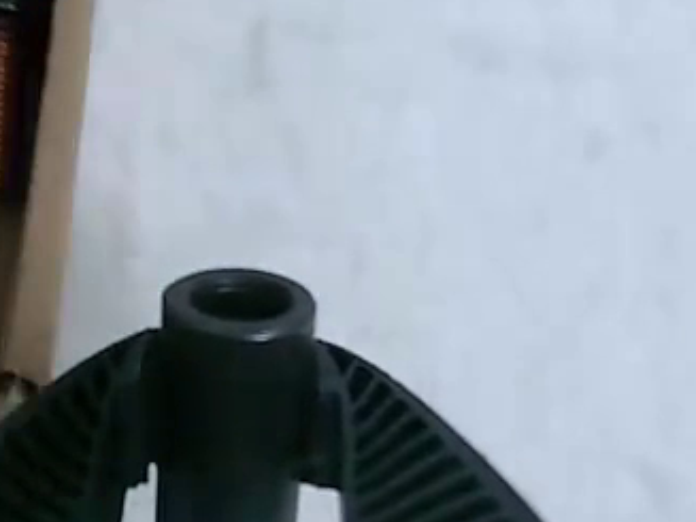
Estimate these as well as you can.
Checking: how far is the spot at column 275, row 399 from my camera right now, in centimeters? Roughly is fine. 12 centimeters from the camera.
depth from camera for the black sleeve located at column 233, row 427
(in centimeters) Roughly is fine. The black sleeve located at column 233, row 427 sits about 12 centimeters away.
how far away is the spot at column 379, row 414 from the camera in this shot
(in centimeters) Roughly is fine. Close to 12 centimeters.
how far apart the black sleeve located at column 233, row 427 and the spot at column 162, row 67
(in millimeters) About 88 millimeters apart.
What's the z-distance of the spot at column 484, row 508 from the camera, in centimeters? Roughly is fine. Close to 10 centimeters.
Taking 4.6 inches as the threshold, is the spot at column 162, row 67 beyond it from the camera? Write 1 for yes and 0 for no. 1
